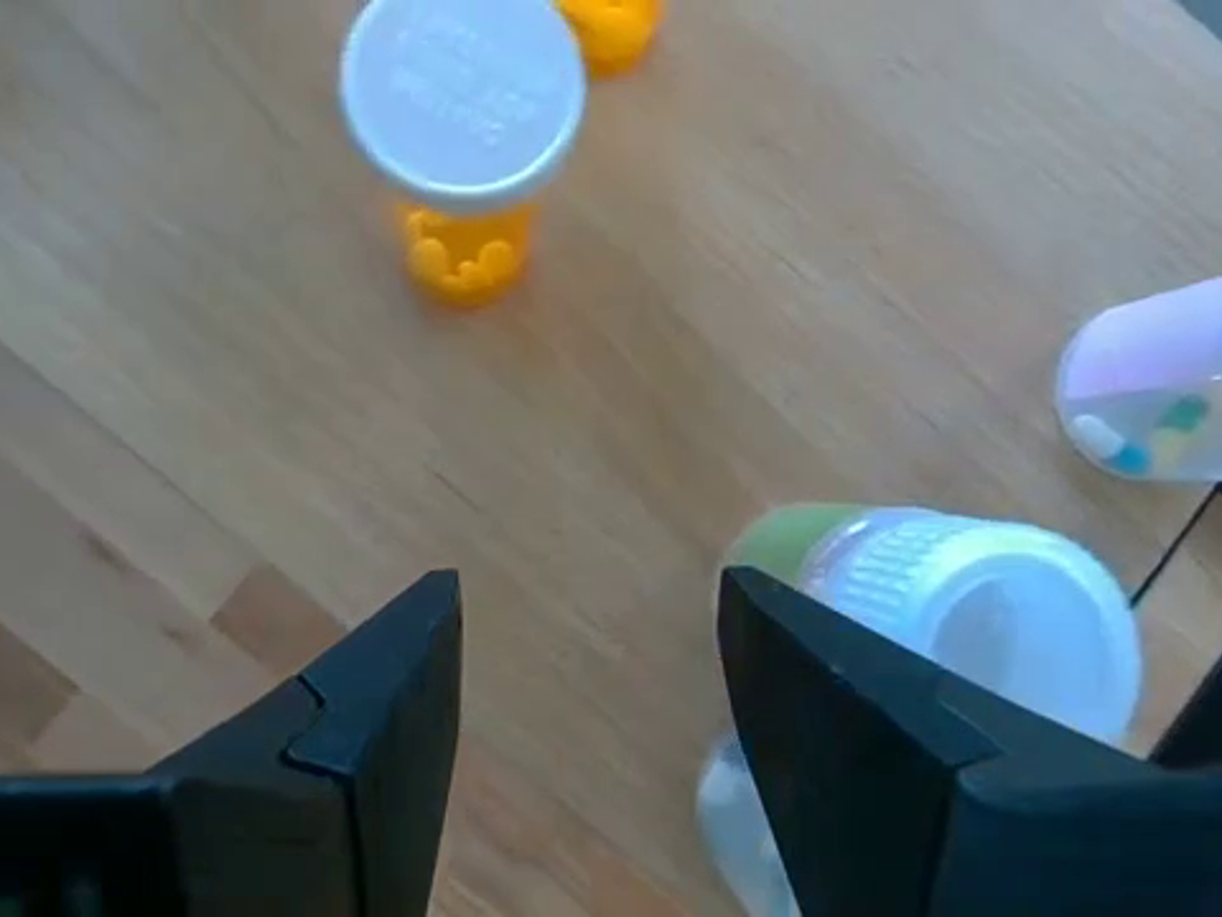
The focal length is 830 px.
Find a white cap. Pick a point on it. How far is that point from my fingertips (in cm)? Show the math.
Where the fingertips would meet: pixel (606, 599), depth ≈ 10.9 cm
White cap: pixel (462, 67), depth ≈ 8.9 cm
Ahead = object depth − fingertip depth = 8.9 − 10.9 = -2.0 cm
Right of the fingertips ≈ -1.7 cm
Down from the fingertips ≈ -6.1 cm
Distance = √(ahead² + right² + down²) = √((-2.0)² + (-1.7)² + (-6.1)²) = 6.6 cm
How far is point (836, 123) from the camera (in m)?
0.15
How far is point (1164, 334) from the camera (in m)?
0.13
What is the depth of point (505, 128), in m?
0.09
